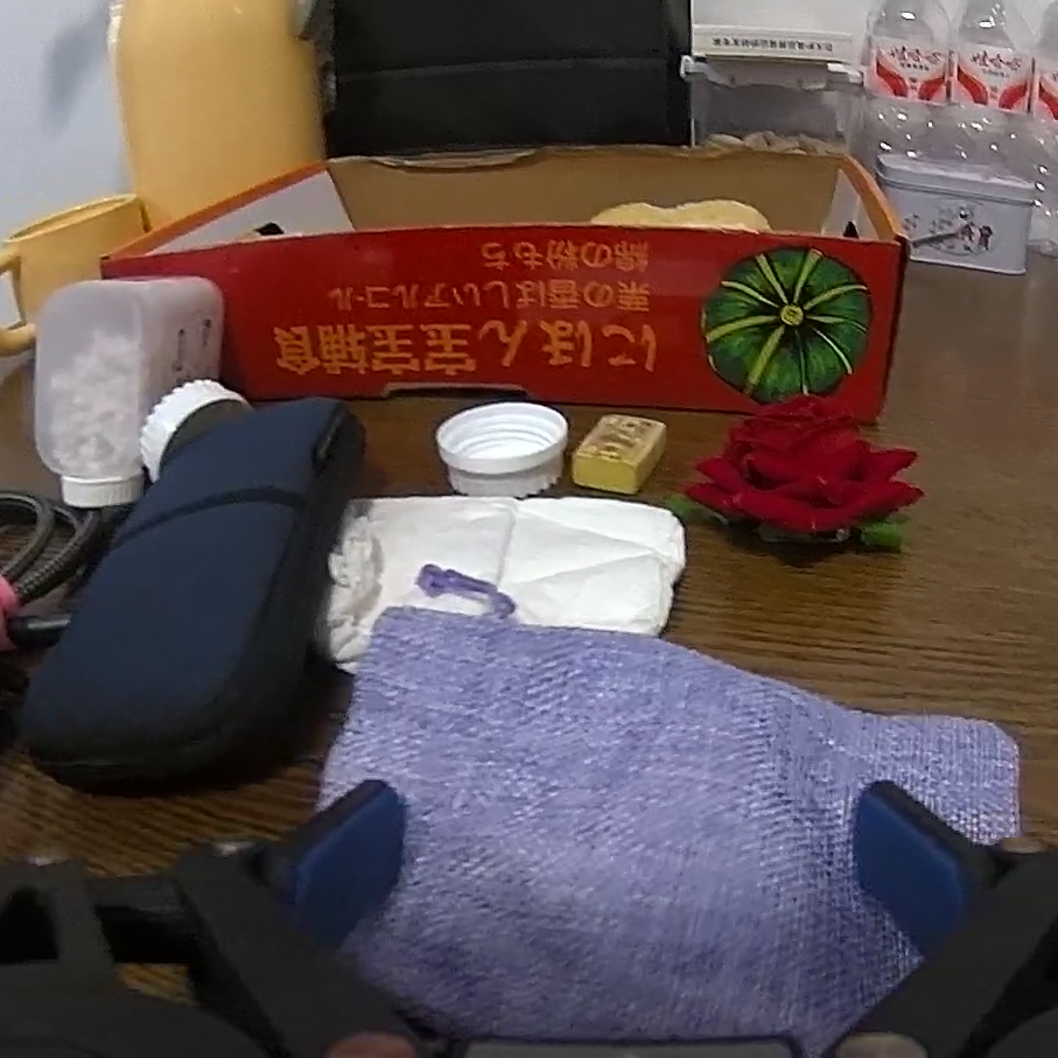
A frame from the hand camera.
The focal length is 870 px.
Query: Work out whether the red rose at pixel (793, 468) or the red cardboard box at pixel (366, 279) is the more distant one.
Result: the red cardboard box
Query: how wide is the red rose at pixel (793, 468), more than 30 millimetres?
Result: yes
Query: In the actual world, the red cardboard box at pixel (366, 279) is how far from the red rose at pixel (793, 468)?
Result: approx. 17.8 centimetres
